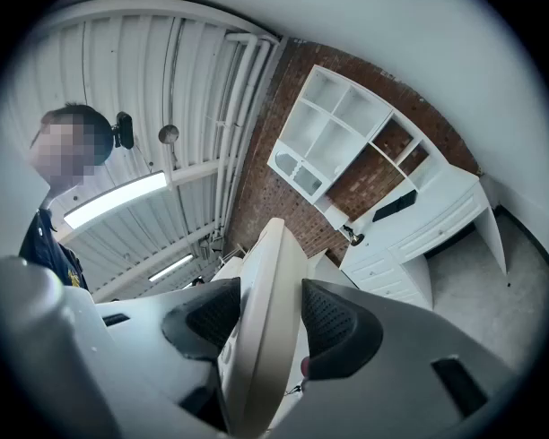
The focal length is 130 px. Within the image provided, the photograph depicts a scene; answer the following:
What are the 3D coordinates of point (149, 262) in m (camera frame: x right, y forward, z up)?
(-2.865, 2.404, -1.002)

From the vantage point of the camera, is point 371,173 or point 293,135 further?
point 293,135

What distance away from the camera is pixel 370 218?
1.169m

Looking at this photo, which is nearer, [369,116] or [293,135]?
[369,116]

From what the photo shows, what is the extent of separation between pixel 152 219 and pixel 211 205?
1342mm

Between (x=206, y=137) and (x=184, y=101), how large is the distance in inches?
25.10

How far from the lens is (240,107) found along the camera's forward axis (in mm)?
1271

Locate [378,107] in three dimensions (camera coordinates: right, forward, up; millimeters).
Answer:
(802, 709, 859)

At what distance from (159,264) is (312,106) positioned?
14.312 feet

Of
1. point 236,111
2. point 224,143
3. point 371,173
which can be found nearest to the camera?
point 371,173

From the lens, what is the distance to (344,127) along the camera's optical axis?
818mm

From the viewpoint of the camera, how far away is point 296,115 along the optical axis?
104.5 centimetres

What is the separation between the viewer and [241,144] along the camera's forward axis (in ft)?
5.791

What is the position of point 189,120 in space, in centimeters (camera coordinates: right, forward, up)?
(-104.5, 128.6, 121.9)

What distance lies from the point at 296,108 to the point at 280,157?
476 millimetres

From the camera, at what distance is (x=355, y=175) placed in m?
1.191

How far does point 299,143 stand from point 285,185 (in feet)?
2.054

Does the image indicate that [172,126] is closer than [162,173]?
Yes

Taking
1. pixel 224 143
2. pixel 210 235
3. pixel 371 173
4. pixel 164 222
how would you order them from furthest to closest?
1. pixel 210 235
2. pixel 164 222
3. pixel 224 143
4. pixel 371 173

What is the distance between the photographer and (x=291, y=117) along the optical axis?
1036mm

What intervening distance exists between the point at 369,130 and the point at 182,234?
384.1 cm

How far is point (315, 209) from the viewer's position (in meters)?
1.690

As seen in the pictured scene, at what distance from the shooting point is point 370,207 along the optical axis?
48.64 inches
